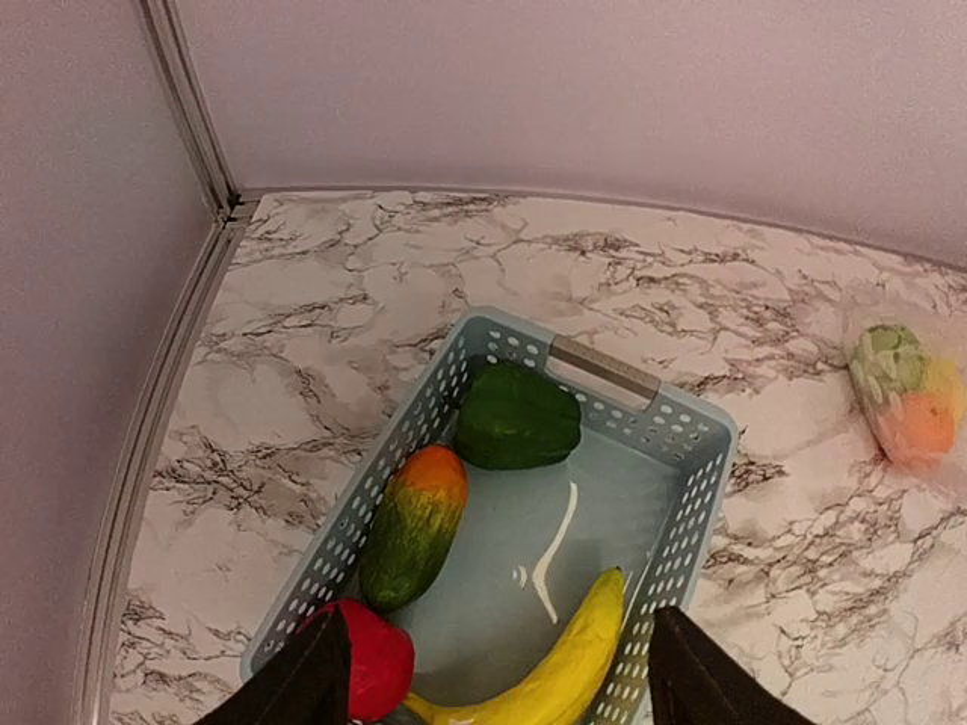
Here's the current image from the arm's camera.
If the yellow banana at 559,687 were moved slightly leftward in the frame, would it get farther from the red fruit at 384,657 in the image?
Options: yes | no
no
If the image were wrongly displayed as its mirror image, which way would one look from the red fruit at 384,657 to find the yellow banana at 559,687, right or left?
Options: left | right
left
